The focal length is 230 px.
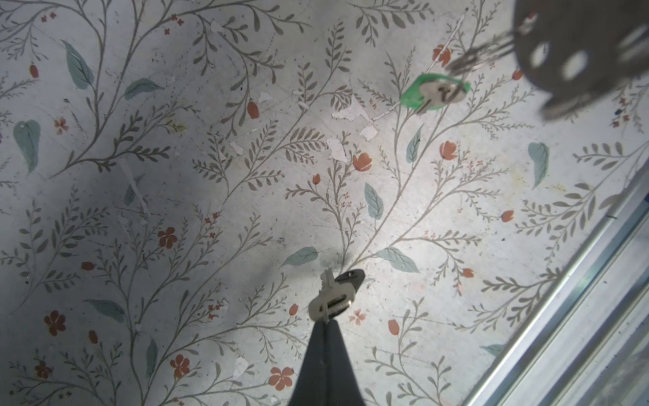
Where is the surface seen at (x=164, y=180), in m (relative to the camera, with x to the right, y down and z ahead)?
(-0.111, -0.014, 0.158)

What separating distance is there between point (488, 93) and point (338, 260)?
143 millimetres

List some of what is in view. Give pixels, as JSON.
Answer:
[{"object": "black-tagged key", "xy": [335, 293]}]

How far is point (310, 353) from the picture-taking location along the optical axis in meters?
0.075

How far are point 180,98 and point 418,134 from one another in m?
0.162

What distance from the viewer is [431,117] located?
0.494 feet

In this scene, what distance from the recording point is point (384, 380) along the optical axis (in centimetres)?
16.3

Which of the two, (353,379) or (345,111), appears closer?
(353,379)

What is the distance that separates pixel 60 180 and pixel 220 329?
0.150m

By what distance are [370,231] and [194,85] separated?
15.1 cm

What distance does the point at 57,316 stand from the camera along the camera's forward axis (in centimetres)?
16.7

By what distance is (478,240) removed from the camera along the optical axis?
155 mm

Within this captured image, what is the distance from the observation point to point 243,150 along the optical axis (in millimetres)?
156

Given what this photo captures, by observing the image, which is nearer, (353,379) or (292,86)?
(353,379)

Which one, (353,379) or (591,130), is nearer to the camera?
(353,379)

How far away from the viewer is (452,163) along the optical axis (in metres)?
0.152

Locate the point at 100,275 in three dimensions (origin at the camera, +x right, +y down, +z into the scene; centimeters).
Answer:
(-16.1, 4.8, 16.4)

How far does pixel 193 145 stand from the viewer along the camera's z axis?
0.513 ft
